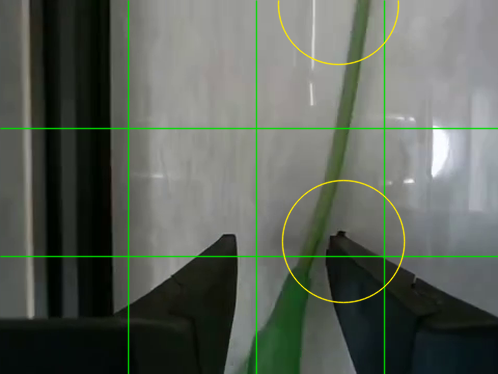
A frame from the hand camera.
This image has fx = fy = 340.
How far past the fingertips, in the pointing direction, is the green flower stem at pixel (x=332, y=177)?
0.4 inches

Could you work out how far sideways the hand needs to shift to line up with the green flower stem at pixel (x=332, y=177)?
right: 0.6 inches

